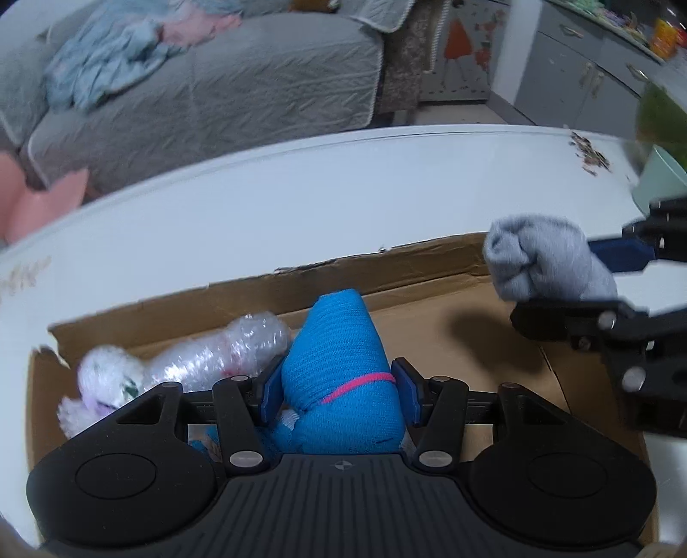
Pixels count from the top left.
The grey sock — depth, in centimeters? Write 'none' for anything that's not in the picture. 10.4 cm
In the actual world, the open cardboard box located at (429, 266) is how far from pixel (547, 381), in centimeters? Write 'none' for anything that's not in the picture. 10.6 cm
